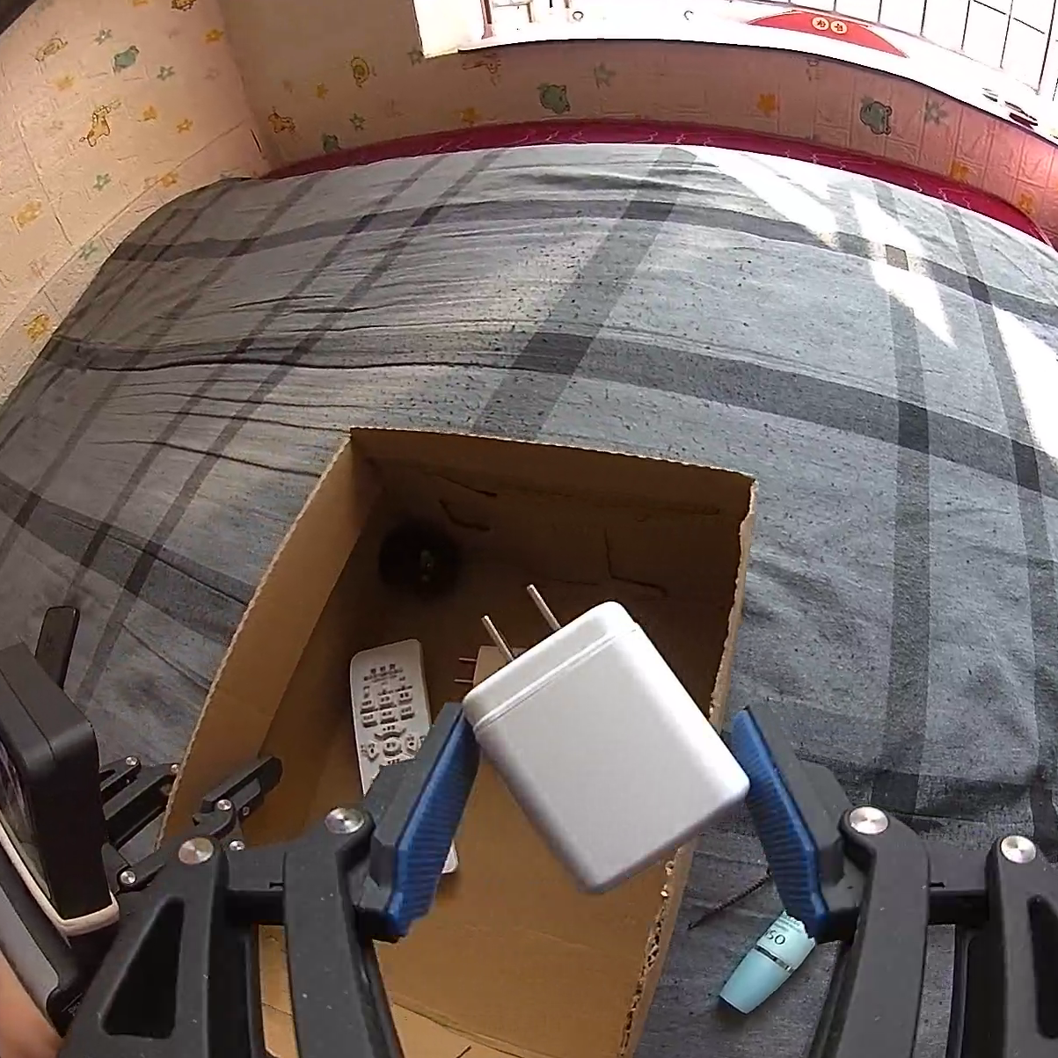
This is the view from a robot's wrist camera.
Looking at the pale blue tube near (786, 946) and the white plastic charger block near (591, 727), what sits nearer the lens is the white plastic charger block.
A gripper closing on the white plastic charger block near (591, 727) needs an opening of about 4.0 cm.
